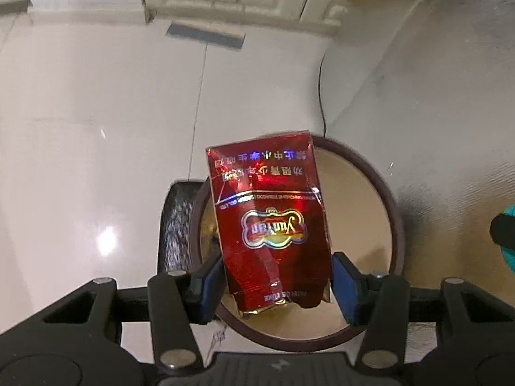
To fit around the crumpled red foil cigarette pack @ (271, 228), the fingers should spread 48 millimetres.
The nearer to the camera, of the round waste bin @ (390, 212) and the crumpled red foil cigarette pack @ (271, 228), is the crumpled red foil cigarette pack.
